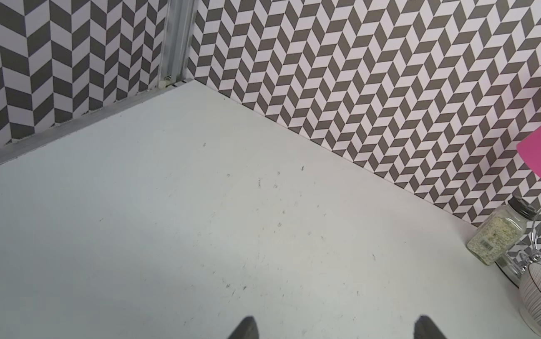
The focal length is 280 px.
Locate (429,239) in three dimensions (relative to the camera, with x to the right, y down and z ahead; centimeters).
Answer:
(26.5, 11.0, 42.4)

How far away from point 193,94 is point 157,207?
256 mm

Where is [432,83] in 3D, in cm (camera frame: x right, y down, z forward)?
(29.3, -14.5, 45.3)

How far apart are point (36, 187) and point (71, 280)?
99 millimetres

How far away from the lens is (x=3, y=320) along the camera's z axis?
0.703ft

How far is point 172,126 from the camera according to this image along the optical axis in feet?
1.402

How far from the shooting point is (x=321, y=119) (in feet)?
1.791

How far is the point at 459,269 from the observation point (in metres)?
0.391

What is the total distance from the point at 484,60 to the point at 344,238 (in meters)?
0.376

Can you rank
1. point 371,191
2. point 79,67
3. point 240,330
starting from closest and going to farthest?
point 240,330
point 79,67
point 371,191

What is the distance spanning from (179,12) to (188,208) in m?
0.354

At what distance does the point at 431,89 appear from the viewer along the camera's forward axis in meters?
0.459

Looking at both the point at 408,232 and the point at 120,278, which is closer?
the point at 120,278

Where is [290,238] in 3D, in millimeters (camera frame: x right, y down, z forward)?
(27, 78, 334)

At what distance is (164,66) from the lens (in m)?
0.573

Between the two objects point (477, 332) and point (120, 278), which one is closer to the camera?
point (120, 278)

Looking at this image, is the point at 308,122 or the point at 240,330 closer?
the point at 240,330

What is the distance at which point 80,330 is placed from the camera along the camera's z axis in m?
0.218

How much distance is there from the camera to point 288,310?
0.870ft

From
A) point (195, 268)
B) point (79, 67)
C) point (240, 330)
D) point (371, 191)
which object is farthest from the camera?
point (371, 191)

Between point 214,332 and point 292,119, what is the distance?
15.83 inches

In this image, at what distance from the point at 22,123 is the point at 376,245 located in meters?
0.447

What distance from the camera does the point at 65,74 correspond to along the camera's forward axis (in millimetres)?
404
